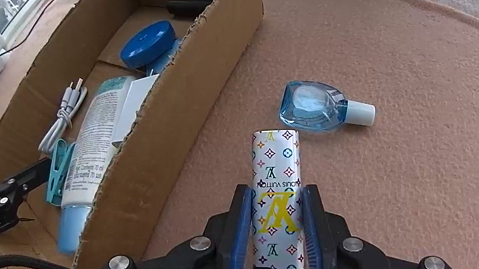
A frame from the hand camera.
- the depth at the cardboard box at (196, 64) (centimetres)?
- roughly 14.0 cm
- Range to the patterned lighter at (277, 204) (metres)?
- roughly 0.108 m
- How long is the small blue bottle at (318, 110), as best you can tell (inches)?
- roughly 2.2 in
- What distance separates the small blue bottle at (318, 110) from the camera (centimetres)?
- roughly 15.6 cm
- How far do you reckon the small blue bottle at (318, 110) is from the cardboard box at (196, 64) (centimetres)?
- roughly 7.3 cm
